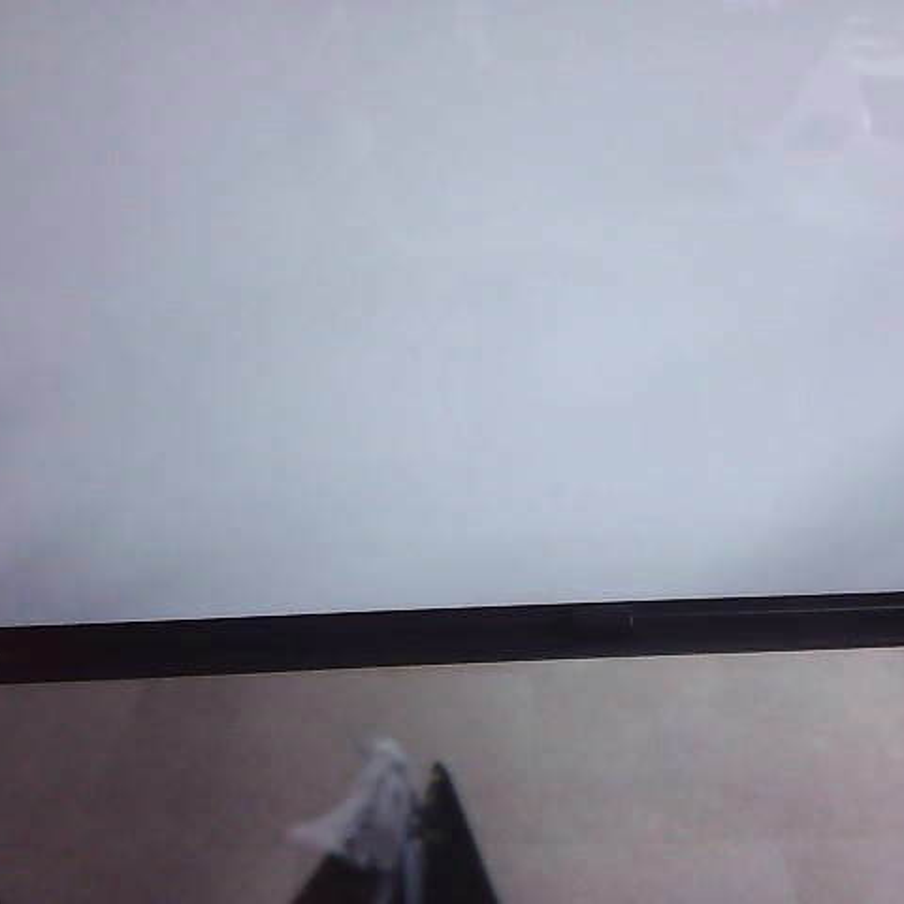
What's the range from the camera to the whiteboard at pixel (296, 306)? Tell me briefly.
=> It's roughly 38.7 centimeters from the lens.
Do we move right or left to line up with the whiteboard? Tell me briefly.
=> Pretty sure it's left.
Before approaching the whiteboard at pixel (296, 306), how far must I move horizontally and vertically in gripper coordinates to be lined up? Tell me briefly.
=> The gripper should go 8.5 centimeters left and 4.9 centimeters down.
